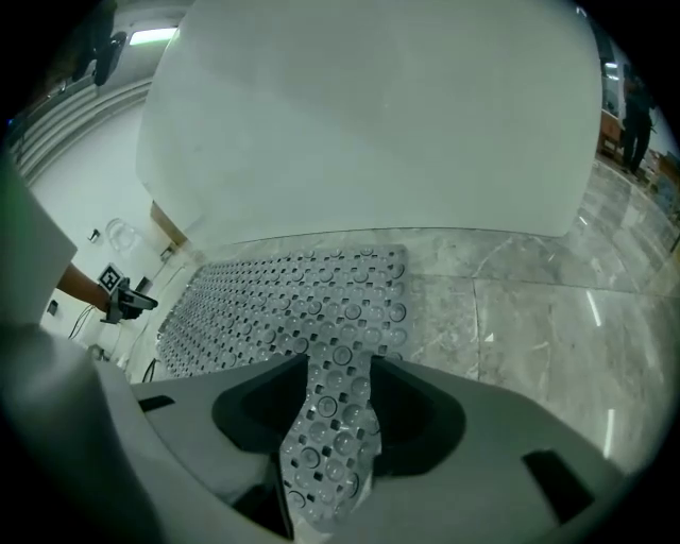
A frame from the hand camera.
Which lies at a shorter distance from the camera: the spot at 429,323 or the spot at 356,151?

The spot at 429,323.

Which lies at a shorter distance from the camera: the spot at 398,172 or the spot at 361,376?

The spot at 361,376.

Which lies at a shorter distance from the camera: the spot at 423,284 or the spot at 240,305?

The spot at 423,284.

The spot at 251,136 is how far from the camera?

22.6 centimetres.

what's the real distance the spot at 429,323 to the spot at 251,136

42.2 centimetres.

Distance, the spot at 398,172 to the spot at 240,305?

37.2 centimetres.

